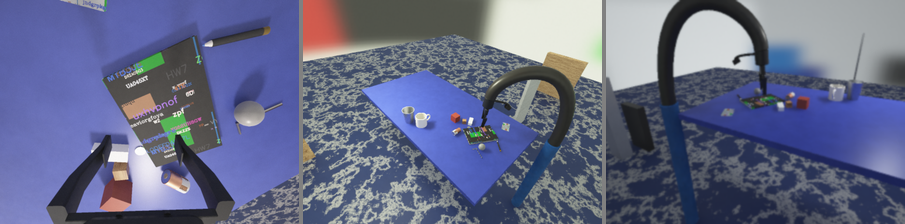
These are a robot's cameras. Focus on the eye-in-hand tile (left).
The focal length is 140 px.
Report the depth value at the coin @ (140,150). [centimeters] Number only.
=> 29.3
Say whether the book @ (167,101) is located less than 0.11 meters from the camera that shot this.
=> no
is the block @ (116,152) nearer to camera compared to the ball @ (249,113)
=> no
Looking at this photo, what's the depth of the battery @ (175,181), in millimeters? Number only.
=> 305
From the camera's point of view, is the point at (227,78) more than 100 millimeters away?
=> yes
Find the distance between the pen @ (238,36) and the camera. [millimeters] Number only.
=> 191
